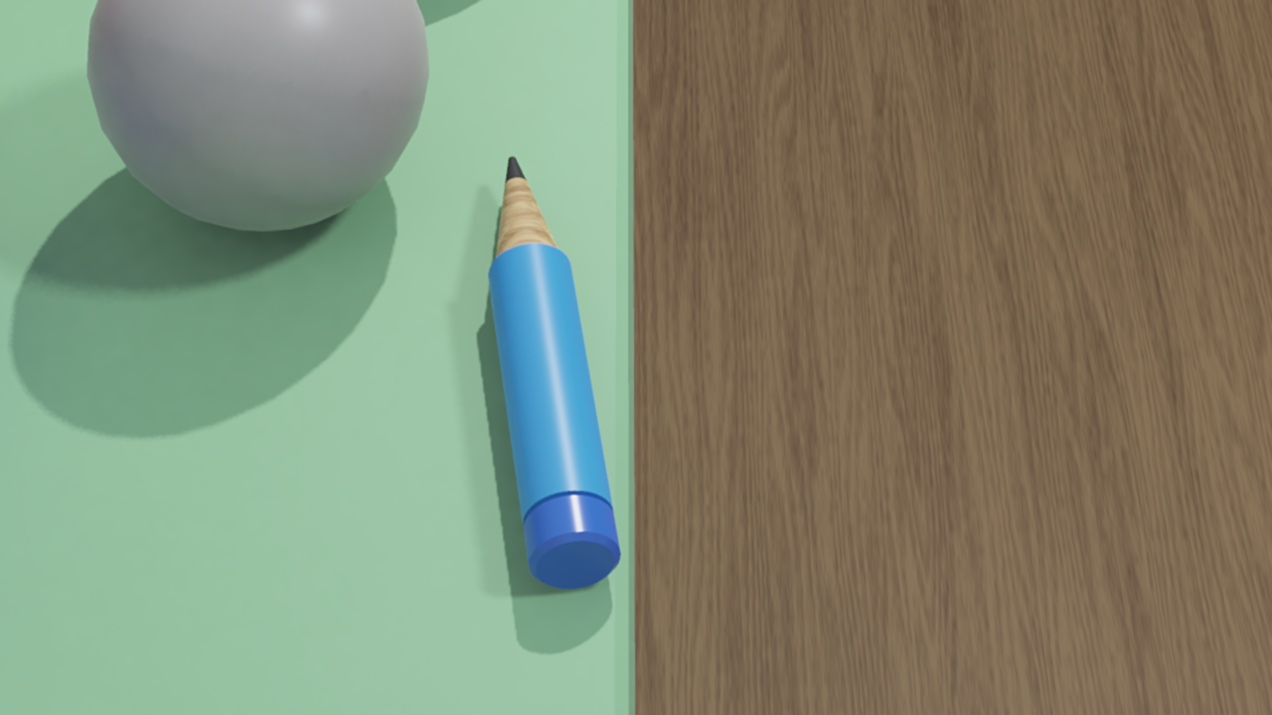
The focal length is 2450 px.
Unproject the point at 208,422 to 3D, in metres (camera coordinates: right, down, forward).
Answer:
(-0.069, 0.011, 0.398)

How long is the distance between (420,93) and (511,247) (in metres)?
0.03

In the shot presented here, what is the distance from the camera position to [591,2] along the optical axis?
462 mm

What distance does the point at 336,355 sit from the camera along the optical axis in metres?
0.41

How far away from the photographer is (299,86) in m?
0.39

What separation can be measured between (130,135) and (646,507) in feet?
2.56

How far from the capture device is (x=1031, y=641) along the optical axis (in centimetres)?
110.7

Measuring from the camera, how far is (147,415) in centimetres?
39.9

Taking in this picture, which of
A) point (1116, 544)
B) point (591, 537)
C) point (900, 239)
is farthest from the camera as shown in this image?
point (900, 239)

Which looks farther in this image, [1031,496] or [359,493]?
[1031,496]

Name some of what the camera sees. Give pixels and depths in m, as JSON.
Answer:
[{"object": "marker", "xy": [550, 399], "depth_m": 0.380}]

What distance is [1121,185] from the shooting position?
1.29 m

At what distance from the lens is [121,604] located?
37.5cm

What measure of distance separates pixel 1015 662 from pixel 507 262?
0.74 m

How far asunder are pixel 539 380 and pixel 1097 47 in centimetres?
103.3

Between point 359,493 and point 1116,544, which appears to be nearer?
point 359,493

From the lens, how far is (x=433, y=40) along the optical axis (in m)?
0.46

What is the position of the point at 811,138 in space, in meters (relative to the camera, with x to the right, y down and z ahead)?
(0.095, -0.118, 1.324)
